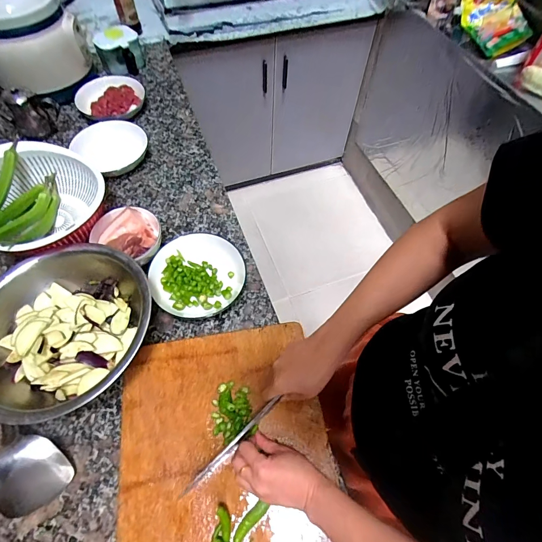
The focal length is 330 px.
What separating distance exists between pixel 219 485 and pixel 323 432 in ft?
0.53

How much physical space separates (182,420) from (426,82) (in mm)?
1198

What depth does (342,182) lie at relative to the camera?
1.69m

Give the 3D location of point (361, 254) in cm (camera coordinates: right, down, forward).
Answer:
(43.7, -7.8, 157.7)

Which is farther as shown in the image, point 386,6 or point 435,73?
point 386,6

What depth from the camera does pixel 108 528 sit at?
43.4cm

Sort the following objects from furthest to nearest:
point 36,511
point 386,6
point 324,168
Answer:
1. point 324,168
2. point 386,6
3. point 36,511

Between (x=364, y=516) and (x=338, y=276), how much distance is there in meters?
1.28

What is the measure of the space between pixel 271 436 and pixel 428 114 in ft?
3.87

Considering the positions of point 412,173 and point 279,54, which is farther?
point 412,173

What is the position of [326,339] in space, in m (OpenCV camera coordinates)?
(0.068, 0.084, 0.405)

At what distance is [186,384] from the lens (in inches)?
20.09

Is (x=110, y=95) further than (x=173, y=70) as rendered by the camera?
No

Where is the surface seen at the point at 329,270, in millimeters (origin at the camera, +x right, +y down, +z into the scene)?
(281, -1, 1587)

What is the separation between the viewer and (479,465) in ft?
0.73

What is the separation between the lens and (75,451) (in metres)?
0.48

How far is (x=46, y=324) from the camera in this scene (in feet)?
1.70

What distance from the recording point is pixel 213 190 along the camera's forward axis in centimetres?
73.0

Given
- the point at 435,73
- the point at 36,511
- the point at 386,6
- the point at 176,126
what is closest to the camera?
the point at 36,511

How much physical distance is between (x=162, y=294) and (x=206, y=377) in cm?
17.3

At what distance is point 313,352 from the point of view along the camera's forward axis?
404mm

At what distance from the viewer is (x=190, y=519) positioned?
42.9cm

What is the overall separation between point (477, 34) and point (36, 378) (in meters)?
1.29
